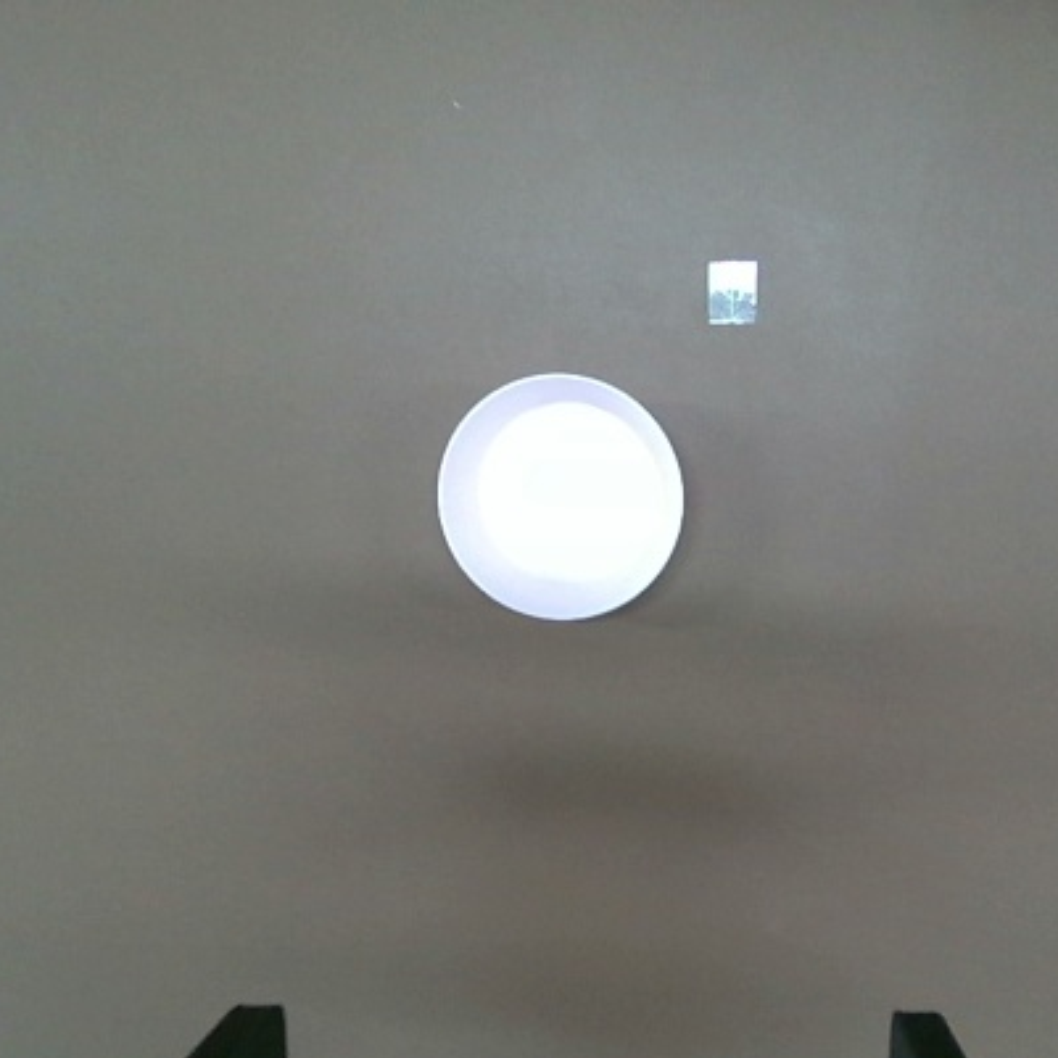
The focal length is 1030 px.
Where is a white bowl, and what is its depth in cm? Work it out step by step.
Location: (563, 497)
Edges: (561, 373), (561, 621)
Size in the image = 621 − 373 = 248 px
True size ≈ 13.1 cm
Distance = focal length × true size ÷ size in the image = 1030 × 13.1 ÷ 248 = 54.4 cm
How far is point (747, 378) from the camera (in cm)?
53.2
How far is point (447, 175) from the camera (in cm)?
51.1
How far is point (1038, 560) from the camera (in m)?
0.553
